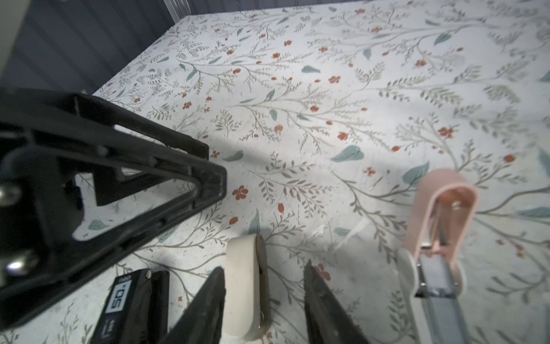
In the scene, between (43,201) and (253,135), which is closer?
(43,201)

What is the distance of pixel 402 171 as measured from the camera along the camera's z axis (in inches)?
7.18

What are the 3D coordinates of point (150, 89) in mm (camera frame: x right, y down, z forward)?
(-227, -144, 384)

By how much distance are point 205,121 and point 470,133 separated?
0.308m

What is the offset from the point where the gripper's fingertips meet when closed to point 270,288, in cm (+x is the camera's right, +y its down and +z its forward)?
(0.6, 4.1, 6.1)

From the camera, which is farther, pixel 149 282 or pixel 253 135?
pixel 253 135

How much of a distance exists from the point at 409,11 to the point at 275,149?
1.090 ft

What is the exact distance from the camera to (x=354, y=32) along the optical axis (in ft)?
1.069

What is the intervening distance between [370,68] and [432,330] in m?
0.273

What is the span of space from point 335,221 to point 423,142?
0.396 ft

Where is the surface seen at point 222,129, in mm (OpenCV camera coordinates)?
(-59, -49, 272)

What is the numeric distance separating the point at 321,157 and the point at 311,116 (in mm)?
62

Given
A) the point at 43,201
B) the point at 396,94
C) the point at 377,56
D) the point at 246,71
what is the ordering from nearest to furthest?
the point at 43,201, the point at 396,94, the point at 377,56, the point at 246,71

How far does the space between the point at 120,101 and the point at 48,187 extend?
410mm

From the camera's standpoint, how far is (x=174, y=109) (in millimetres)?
328

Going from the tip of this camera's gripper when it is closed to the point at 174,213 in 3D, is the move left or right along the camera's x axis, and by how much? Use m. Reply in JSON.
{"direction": "left", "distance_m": 0.039}

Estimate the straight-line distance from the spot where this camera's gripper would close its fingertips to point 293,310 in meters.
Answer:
0.074

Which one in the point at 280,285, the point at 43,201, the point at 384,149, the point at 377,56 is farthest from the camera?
the point at 377,56

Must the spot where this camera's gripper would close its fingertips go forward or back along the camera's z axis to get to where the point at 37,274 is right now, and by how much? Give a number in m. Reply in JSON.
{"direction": "back", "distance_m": 0.034}

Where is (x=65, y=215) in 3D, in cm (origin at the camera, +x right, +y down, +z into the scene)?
(-7.3, 1.6, 7.1)

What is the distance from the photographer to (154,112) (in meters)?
0.337

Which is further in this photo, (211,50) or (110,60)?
(110,60)

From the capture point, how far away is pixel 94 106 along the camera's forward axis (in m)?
0.114

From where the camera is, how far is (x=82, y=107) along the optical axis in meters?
0.112

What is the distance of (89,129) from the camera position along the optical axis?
0.200ft

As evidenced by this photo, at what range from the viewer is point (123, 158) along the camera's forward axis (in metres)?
0.069

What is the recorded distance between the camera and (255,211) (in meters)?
0.194
